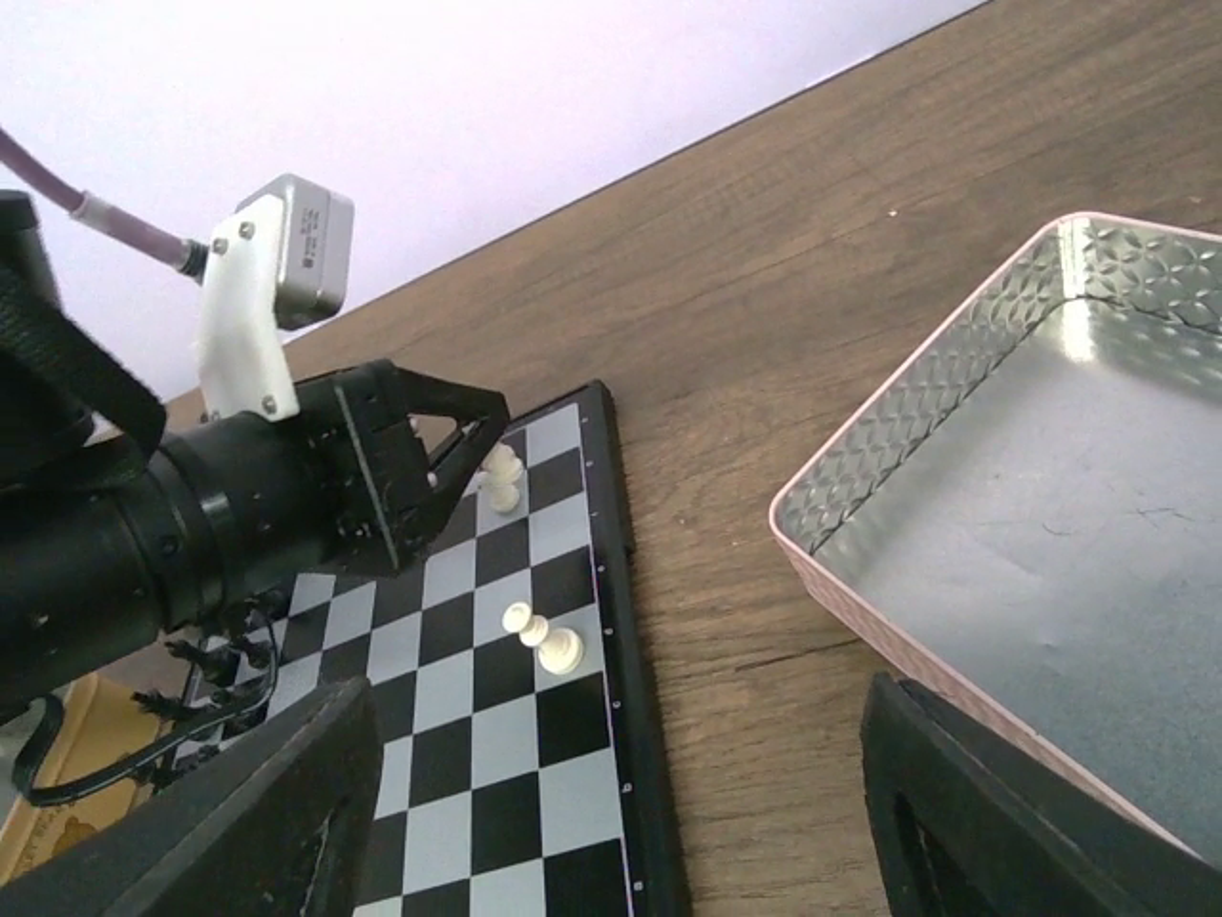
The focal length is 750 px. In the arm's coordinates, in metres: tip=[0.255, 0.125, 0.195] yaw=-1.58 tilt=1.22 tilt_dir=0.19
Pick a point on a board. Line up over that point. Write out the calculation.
Board: at (524, 793)
Spot straight below the gripper: below the image
Offset right in the image ≈ -0.129 m
Offset up in the image ≈ 0.056 m
Image right, in the arm's axes = (cos(yaw), sin(yaw)) = (cos(-1.58), sin(-1.58)) = (-0.009, -1.000)
Image up, in the arm's axes = (-sin(yaw), cos(yaw)) = (1.000, -0.009)
Move = offset right × image right + offset up × image up = -0.129 × (-0.009, -1.000) + 0.056 × (1.000, -0.009) = (0.057, 0.128) m
Goal = tip + move = (0.255, 0.125) + (0.057, 0.128) = (0.312, 0.253) m
Length of the move = √(0.057² + 0.128²) = 0.140 m
Lined up to begin with (within 0.02 m)? 0.140 ≥ 0.02, so no
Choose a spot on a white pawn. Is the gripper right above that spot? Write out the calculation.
White pawn: at (558, 648)
Spot straight below the gripper: below the image
Offset right in the image ≈ -0.109 m
Offset up in the image ≈ 0.107 m
Image right, in the arm's axes = (cos(yaw), sin(yaw)) = (cos(-1.58), sin(-1.58)) = (-0.009, -1.000)
Image up, in the arm's axes = (-sin(yaw), cos(yaw)) = (1.000, -0.009)
Move = offset right × image right + offset up × image up = -0.109 × (-0.009, -1.000) + 0.107 × (1.000, -0.009) = (0.108, 0.108) m
Goal = tip + move = (0.255, 0.125) + (0.108, 0.108) = (0.363, 0.233) m
Length of the move = √(0.108² + 0.108²) = 0.153 m
Lined up (within 0.02 m)? 0.153 ≥ 0.02, so no
